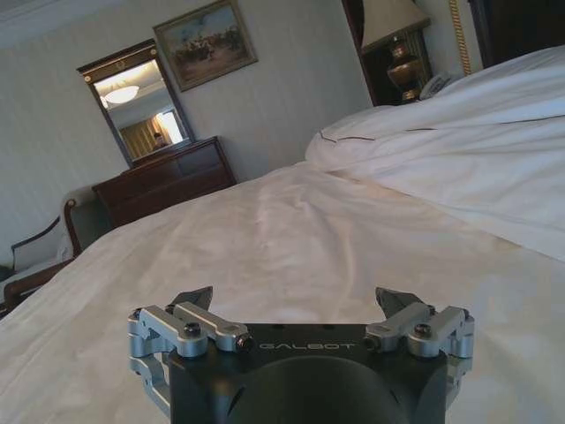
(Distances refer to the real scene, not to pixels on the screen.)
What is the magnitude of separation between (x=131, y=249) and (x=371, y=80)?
9.852ft

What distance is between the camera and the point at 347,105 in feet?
11.364

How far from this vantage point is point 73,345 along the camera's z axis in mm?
530

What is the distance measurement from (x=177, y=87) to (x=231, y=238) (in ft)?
9.611

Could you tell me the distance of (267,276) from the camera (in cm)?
52.4

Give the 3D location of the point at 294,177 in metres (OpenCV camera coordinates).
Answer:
(0.047, -0.110, 1.013)

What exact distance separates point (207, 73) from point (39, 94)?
1.545 meters

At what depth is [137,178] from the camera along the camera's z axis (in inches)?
116.99

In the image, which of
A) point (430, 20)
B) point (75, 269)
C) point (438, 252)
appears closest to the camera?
point (438, 252)

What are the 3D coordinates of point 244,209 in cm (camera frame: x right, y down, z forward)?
(-9.6, -1.4, 97.5)

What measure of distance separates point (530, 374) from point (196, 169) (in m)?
2.960

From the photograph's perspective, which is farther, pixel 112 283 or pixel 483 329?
pixel 112 283

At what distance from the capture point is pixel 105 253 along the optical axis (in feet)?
3.755

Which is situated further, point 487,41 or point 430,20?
point 430,20

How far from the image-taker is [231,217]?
94.2 cm

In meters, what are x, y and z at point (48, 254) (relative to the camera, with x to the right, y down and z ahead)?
(-2.243, 0.391, 3.350)

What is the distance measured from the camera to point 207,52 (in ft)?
10.573

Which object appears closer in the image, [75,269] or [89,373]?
[89,373]

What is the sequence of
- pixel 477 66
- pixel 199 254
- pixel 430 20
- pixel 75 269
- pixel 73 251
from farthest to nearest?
pixel 73 251 → pixel 430 20 → pixel 477 66 → pixel 75 269 → pixel 199 254

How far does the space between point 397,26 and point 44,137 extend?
3.174 m

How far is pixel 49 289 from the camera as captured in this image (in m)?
0.999

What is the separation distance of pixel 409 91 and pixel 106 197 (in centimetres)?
253.1

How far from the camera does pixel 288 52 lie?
10.827 feet
